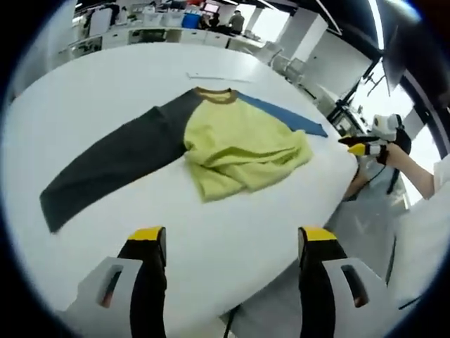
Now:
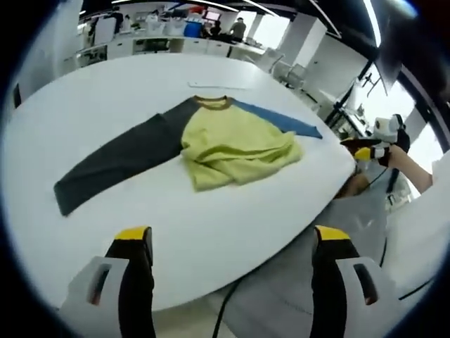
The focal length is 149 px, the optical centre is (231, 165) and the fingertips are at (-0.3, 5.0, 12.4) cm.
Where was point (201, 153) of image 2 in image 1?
[209, 157]
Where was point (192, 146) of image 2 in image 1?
[197, 148]
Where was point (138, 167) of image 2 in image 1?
[133, 173]
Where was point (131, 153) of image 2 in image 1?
[125, 155]
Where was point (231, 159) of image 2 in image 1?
[243, 163]
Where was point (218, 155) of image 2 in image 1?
[229, 159]
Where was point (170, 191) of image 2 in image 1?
[173, 203]
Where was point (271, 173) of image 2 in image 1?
[282, 177]
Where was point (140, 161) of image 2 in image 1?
[138, 165]
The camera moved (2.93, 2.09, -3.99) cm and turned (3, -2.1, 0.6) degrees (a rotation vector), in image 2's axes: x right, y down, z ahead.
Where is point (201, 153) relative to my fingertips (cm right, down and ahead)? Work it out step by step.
In image 1: (209, 157)
Lens distortion: small
With the camera's turn undone = (209, 157) rotated by (-3, 2.1, -0.6) degrees = (215, 165)
Disparity in x = 215 − 201 = 14 px
Pixels from centre = 215 − 231 = -16 px
Depth = (focal length × move right − pixels from centre × move ahead) ÷ disparity = (149 × 2.93 − (-16) × (-3.99)) ÷ 14 = (436.57 − 63.84) ÷ 14 = 372.73 ÷ 14 = 26.6 cm
Right of the camera = (x − centre x) × depth ÷ focal length = (201 − 231) × 26.6 ÷ 149 = -5.4 cm
Down from the camera = (y − centre y) × depth ÷ focal length = (153 − 165) × 26.6 ÷ 149 = -2.1 cm
Offset = (right, down, depth) − fingertips = (-5.4, -2.1, 26.6) − (-0.3, 5.0, 12.4) = (-5.1, -7.1, 14.2) cm
Between the fingers? no
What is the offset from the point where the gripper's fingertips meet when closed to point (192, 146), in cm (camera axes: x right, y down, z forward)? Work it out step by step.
In image 1: (197, 148)
Lens distortion: small
With the camera's turn undone = (197, 148) rotated by (-3, 2.1, -0.6) degrees = (203, 156)
Disparity in x = 203 − 192 = 11 px
Pixels from centre = 203 − 231 = -28 px
Depth = (focal length × move right − pixels from centre × move ahead) ÷ disparity = (149 × 2.93 − (-28) × (-3.99)) ÷ 11 = (436.57 − 111.72) ÷ 11 = 324.85 ÷ 11 = 29.5 cm
Right of the camera = (x − centre x) × depth ÷ focal length = (192 − 231) × 29.5 ÷ 149 = -7.7 cm
Down from the camera = (y − centre y) × depth ÷ focal length = (146 − 165) × 29.5 ÷ 149 = -3.8 cm
Offset = (right, down, depth) − fingertips = (-7.7, -3.8, 29.5) − (-0.3, 5.0, 12.4) = (-7.4, -8.8, 17.1) cm
Between the fingers? no
